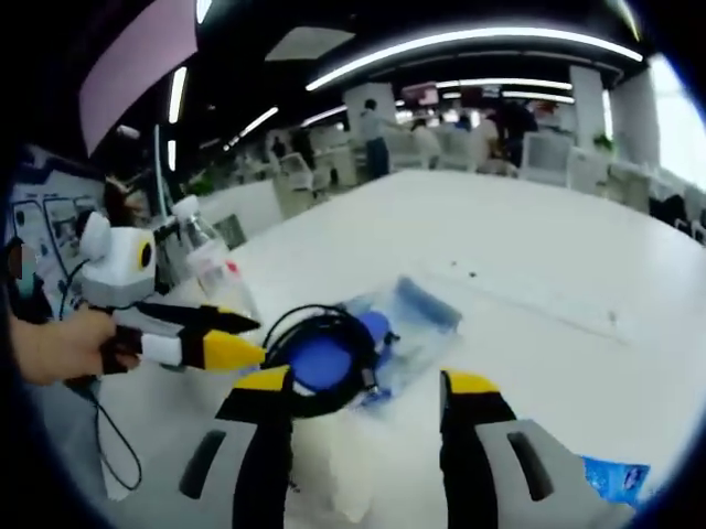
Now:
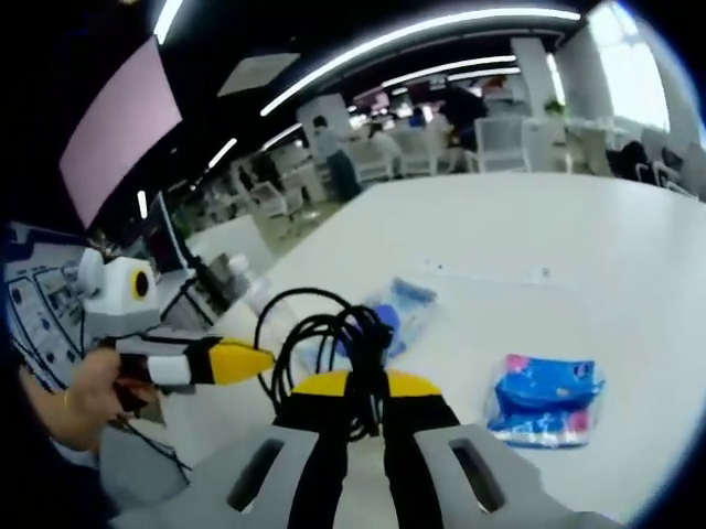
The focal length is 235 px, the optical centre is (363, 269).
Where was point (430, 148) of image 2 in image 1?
[472, 152]
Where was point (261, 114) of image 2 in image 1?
[307, 88]
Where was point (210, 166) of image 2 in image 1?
[246, 131]
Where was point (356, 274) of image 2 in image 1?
[353, 260]
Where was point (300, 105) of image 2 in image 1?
[348, 87]
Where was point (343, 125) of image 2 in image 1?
[390, 112]
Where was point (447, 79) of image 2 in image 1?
[500, 92]
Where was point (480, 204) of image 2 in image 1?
[528, 210]
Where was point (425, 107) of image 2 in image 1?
[473, 112]
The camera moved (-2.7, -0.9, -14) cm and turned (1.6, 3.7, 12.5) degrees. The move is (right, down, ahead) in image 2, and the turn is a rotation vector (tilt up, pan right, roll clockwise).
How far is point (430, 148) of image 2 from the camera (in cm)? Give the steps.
Match in image 1: (472, 152)
Lens distortion: too large to triangulate
Depth: about 220.5 cm
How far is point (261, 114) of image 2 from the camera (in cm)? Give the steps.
Match in image 1: (307, 88)
Lens distortion: too large to triangulate
Depth: about 417.7 cm
